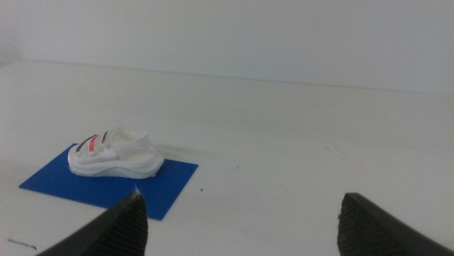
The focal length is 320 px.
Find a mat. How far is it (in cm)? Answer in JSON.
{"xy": [106, 185], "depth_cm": 38.4}
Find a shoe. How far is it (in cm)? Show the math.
Pixel: (113, 153)
Edge pixels: (70, 150), (161, 154)
Size in the image = sqrt((161 - 70)^2 + (154 - 150)^2) = 91 px
Physical size ≈ 11.1 cm
Distance from the camera = focal length * physical size / size in the image = 320 * 11.1 / 91 = 39.0 cm
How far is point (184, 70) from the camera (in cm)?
68.5
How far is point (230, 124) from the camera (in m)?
0.499
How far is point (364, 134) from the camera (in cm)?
47.1
